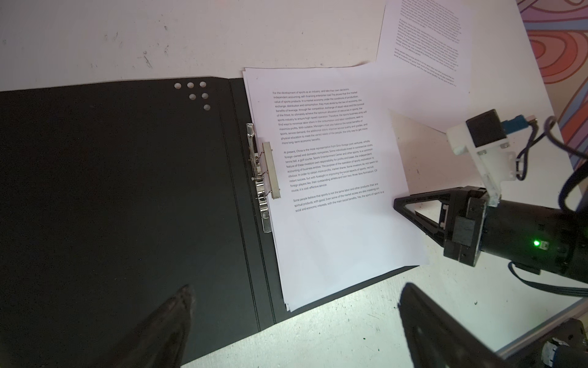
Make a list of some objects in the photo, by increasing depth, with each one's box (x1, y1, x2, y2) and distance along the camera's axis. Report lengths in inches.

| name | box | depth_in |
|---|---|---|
| black folder | [0, 77, 409, 368] | 9.1 |
| white printed paper | [244, 64, 426, 310] | 11.6 |
| white printed paper | [374, 0, 473, 132] | 15.4 |

